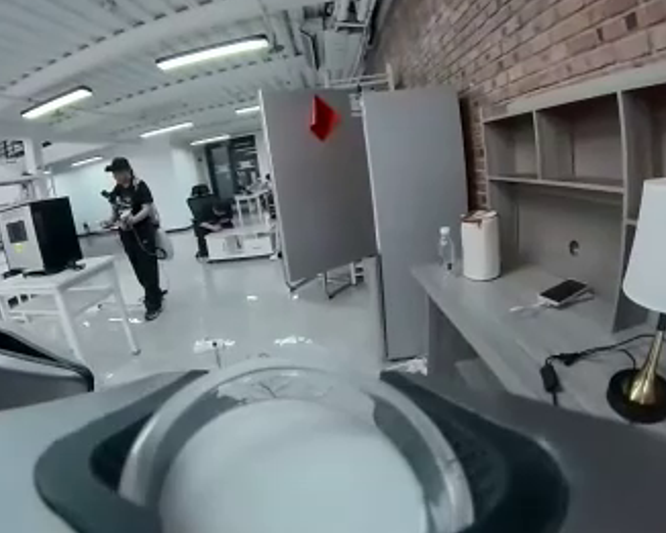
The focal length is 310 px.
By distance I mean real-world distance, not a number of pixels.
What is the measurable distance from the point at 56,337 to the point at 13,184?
2.946m

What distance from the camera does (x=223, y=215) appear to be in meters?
4.449

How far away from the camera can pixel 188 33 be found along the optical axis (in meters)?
2.316

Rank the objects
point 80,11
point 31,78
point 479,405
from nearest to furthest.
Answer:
point 479,405
point 80,11
point 31,78

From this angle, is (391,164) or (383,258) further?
(383,258)

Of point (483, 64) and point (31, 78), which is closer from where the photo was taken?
point (483, 64)

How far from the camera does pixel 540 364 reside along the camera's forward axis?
1.992 ft

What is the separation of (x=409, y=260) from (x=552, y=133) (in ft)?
3.133

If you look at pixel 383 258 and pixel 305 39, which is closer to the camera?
pixel 383 258

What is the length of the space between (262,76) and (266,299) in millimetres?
3279

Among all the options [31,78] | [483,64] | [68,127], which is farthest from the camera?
[68,127]

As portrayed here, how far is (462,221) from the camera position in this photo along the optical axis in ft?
3.455

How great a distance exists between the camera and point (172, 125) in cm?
406.9

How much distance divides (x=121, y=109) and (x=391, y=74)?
3.832m

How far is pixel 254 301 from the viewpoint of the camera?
115.30 inches

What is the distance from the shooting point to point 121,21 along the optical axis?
76.24 inches

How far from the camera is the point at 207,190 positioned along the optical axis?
14.483 feet

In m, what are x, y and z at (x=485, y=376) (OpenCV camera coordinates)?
(0.616, 0.451, 1.203)

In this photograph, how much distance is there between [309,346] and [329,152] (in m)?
1.331

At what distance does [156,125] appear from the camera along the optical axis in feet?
13.153

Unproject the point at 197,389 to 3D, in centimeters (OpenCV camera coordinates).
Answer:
(-4.1, 3.9, 8.9)

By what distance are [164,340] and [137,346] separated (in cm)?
22.1

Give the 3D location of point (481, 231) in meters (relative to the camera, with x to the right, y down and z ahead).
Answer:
(0.495, -0.107, 0.998)
